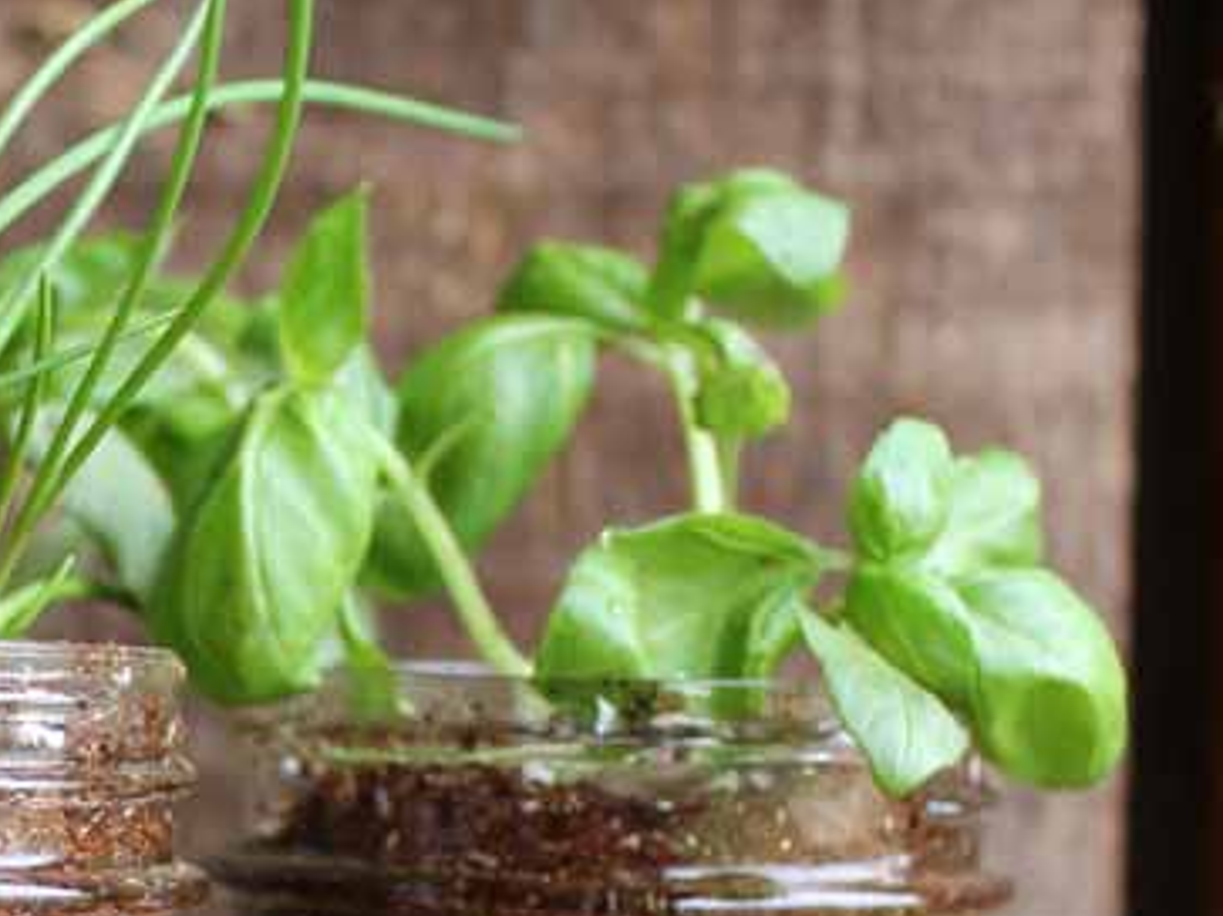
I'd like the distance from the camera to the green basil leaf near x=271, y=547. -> 43.3 cm.
